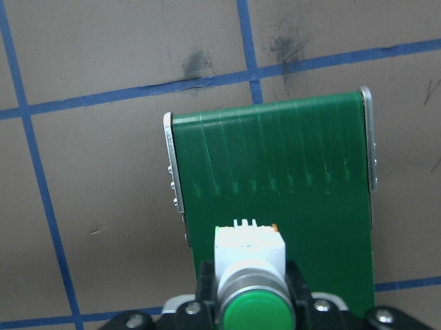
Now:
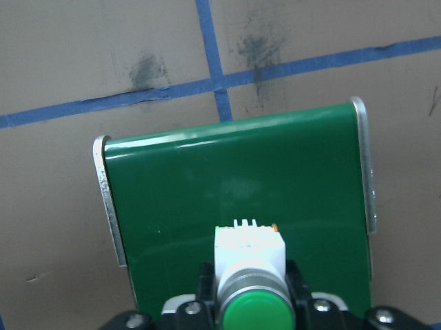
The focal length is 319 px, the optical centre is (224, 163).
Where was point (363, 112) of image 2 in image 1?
[369, 97]
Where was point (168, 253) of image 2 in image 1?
[216, 202]
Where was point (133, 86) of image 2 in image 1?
[184, 76]
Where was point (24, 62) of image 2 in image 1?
[97, 54]
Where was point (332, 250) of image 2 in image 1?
[342, 204]
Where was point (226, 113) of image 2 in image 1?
[258, 98]
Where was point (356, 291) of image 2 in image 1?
[360, 236]
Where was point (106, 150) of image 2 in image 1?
[173, 123]
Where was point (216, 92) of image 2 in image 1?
[251, 81]
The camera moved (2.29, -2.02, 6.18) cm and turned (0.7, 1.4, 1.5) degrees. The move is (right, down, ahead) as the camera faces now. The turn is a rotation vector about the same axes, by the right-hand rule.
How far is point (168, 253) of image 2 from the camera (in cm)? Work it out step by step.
In image 1: (216, 202)
Lens distortion: small
Without the rotation = (216, 202) rotated by (-0.7, -1.4, -1.5) degrees = (209, 206)
Shift in y = 206 - 253 = -47 px
Pixels from centre = 206 - 163 = 43 px
Depth = (focal length * move down - pixels from centre * move ahead) / shift = (319 * (-2.02) - 43 * 6.18) / (-47) = (-644.38 - 265.74) / (-47) = -910.12 / (-47) = 19.4 cm
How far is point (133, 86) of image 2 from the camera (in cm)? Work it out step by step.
In image 1: (184, 76)
Lens distortion: small
Without the rotation = (184, 76) rotated by (-0.7, -1.4, -1.5) degrees = (174, 81)
Shift in x = 174 - 133 = 41 px
Pixels from centre = 174 - 224 = -50 px
Depth = (focal length * move right - pixels from centre * move ahead) / shift = (319 * 2.29 - (-50) * 6.18) / 41 = (730.51 - (-309)) / 41 = 1039.51 / 41 = 25.4 cm
